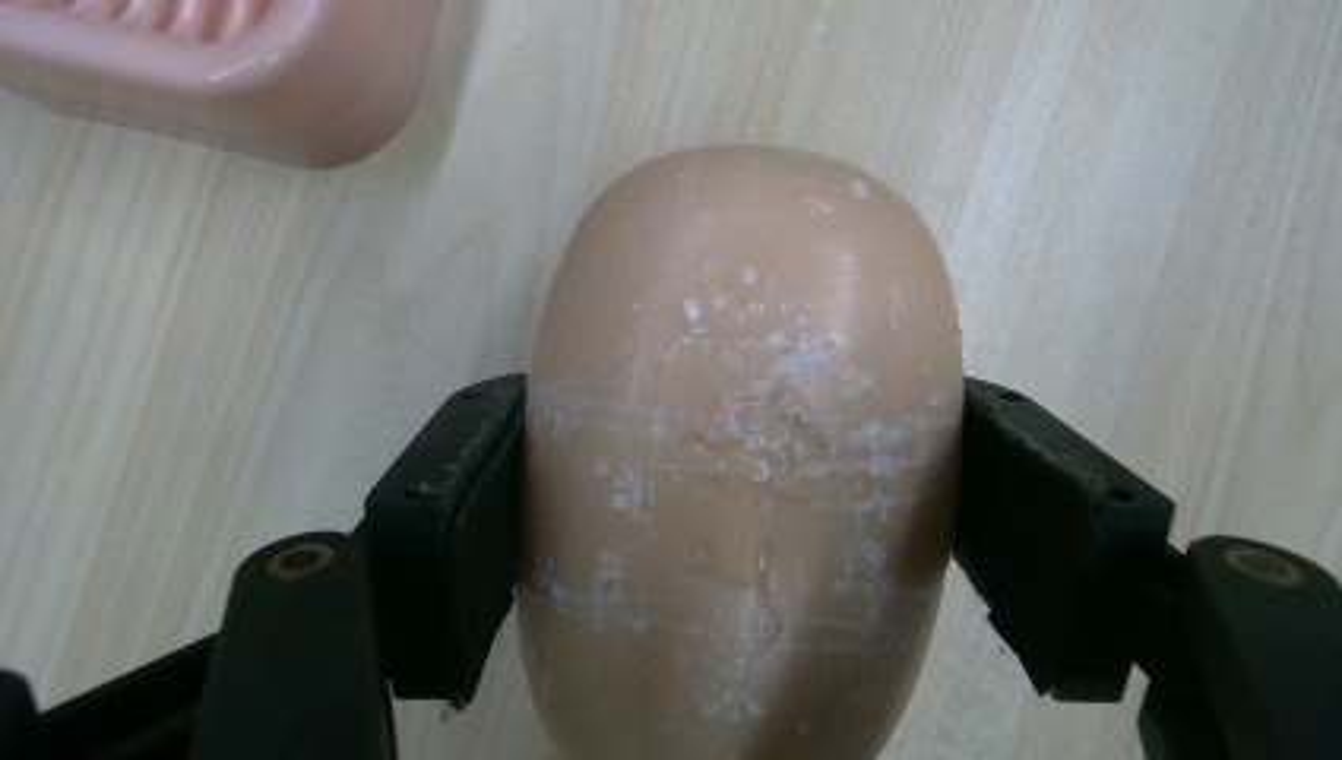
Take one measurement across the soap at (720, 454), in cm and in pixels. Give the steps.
Physical span ≈ 5.1 cm
Edges: (527, 445), (954, 466)
Span in pixels = √((954 − 527)² + (466 − 445)²) = 428 px
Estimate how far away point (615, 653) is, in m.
0.076
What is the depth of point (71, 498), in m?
0.135
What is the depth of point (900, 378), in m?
0.076
